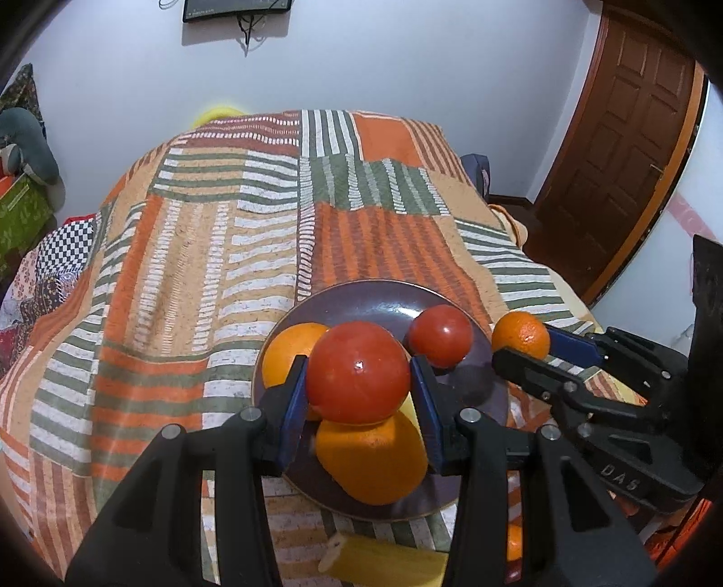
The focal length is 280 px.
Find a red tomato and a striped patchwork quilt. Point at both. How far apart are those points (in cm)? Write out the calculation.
Red tomato: pixel (357, 371), depth ~ 9.7 cm
Striped patchwork quilt: pixel (247, 215), depth ~ 29.6 cm
Gap in the image plane ~ 17.8 cm
Depth gap = 29.6 - 9.7 = 19.9 cm
Total distance = sqrt(gap in the image plane**2 + depth gap**2) = sqrt(17.8**2 + 19.9**2) = 26.7 cm
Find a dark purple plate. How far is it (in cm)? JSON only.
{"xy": [385, 302], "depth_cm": 24.1}
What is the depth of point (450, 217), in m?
0.375
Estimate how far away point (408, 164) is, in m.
0.435
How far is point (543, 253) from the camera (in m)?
1.573
